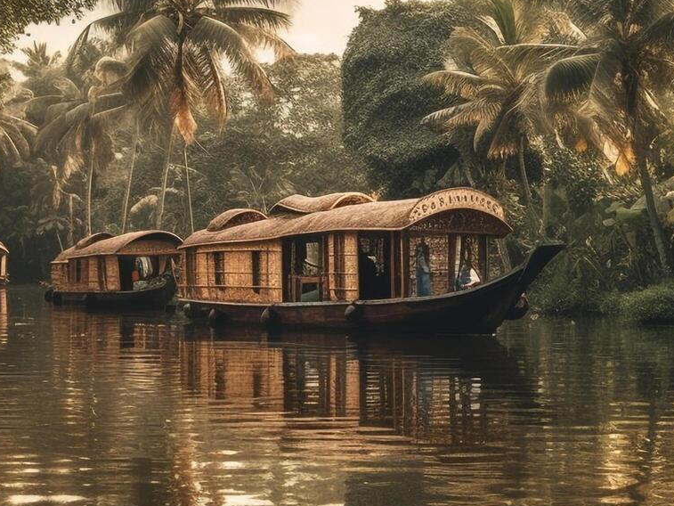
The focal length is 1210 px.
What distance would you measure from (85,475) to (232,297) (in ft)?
62.3

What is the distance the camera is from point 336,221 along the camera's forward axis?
2216 centimetres

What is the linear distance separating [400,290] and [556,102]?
21.4 feet

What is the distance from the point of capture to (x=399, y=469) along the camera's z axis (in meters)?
7.82

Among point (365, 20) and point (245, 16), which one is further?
point (365, 20)

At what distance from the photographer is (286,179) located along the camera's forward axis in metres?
50.5

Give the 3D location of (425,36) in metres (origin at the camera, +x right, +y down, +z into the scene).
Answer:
(2.61, -6.37, 35.51)

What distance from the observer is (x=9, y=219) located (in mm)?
63908

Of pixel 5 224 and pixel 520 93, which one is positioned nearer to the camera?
pixel 520 93

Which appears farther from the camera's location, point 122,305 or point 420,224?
point 122,305

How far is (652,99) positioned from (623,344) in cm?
1018

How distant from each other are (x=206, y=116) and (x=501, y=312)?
36466 millimetres

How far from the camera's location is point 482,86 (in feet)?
98.1

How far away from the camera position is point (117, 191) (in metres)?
59.3

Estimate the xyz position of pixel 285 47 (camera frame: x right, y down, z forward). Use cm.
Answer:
(-134, -538, 3182)

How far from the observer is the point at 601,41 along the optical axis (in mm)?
25324

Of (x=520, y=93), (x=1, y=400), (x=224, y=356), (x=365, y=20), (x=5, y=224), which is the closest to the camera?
(x=1, y=400)

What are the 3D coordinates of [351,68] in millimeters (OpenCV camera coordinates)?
(444, -5600, 36640)

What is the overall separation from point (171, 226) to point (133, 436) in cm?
4573

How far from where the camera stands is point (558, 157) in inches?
1294

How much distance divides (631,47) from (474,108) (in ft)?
19.0

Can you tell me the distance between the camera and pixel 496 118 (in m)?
30.1

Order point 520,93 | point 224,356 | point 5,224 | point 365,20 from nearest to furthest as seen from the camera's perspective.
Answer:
point 224,356
point 520,93
point 365,20
point 5,224
